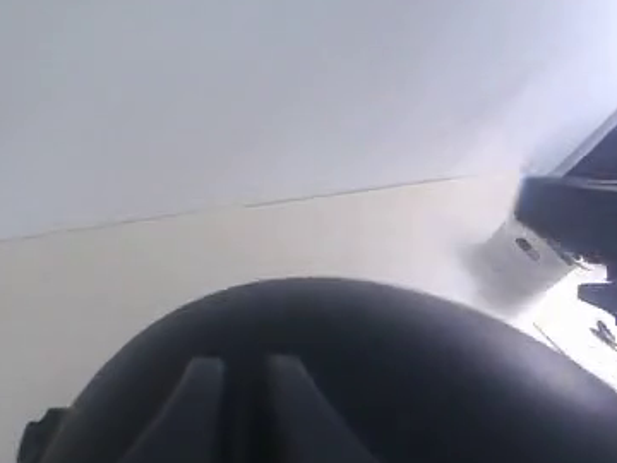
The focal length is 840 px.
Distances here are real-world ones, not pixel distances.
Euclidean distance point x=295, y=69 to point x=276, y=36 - 82mm
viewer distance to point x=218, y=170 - 918mm
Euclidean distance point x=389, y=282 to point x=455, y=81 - 317mm
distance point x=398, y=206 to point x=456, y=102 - 187mm
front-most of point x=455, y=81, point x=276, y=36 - point x=276, y=36
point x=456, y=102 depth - 1320mm
